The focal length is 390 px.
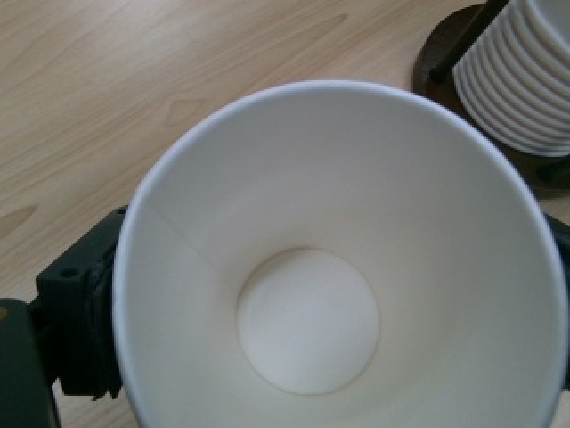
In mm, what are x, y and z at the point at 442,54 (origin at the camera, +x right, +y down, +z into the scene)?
(77, -78, 188)

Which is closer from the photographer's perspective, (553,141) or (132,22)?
(553,141)

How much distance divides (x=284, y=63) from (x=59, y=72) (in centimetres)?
10.5

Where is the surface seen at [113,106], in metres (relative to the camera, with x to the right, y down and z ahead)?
(-0.077, -0.048, 0.173)

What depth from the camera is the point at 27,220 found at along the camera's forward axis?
0.152 meters

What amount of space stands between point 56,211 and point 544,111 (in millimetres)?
196

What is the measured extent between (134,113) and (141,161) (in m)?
0.024

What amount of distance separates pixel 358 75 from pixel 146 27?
0.107m

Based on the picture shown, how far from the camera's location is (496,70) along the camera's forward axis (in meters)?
0.154

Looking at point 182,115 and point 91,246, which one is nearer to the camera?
point 91,246

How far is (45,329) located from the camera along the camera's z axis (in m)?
0.063

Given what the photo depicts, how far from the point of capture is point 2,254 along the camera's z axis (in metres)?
0.146

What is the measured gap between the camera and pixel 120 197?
0.159 meters

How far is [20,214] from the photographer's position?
15.2 centimetres

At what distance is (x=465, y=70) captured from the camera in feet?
0.562

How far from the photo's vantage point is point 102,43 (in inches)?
7.21

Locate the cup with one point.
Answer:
(332, 268)

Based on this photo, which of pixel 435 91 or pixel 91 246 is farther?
pixel 435 91
